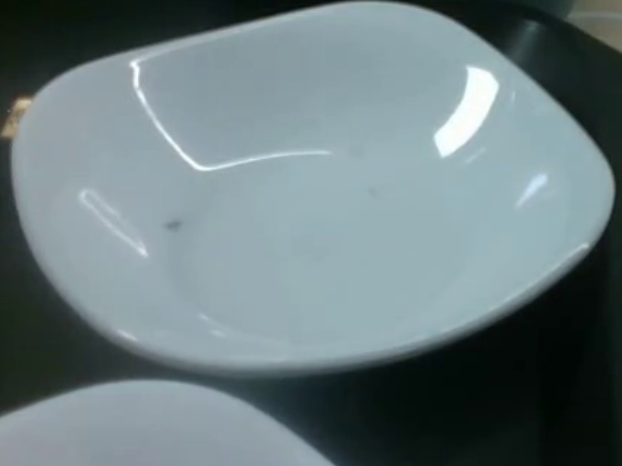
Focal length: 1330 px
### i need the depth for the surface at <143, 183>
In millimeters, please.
329mm

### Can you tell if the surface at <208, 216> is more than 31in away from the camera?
no

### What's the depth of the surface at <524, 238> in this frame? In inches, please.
11.5in

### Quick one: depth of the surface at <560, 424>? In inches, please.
10.7in

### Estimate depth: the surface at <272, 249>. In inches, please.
12.6in

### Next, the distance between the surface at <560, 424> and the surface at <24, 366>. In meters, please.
0.115m

